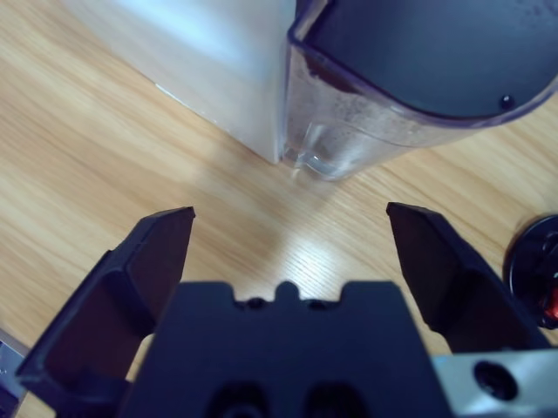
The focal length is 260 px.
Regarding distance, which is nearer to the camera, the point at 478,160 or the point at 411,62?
the point at 411,62

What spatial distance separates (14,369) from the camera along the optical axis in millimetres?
224

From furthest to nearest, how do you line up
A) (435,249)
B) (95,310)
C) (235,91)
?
(235,91) → (435,249) → (95,310)

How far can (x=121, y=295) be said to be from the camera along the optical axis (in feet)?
0.243

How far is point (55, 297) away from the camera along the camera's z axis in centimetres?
23.3

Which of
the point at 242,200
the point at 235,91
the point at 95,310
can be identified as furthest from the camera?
the point at 242,200

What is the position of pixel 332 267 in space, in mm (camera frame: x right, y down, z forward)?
(43, 43, 241)

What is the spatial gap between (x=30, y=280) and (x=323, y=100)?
303 mm

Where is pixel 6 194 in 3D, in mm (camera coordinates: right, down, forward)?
(-256, -24, 228)

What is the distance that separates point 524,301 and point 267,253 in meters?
0.247

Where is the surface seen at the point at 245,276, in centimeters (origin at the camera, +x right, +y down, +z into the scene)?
(-3.8, 5.1, 23.9)

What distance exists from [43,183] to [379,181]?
12.02 inches

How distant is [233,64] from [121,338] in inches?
3.86

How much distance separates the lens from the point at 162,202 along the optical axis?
23.3 centimetres

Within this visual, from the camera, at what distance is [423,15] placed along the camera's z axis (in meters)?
0.067

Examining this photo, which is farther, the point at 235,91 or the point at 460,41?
the point at 235,91

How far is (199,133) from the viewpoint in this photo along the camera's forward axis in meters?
0.232

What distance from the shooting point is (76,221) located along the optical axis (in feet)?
0.759

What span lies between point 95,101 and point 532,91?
0.294 metres

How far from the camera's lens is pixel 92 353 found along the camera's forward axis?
0.063 metres

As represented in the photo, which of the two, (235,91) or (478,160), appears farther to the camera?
(478,160)

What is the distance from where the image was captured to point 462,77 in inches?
2.65

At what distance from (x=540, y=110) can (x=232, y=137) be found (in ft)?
0.971
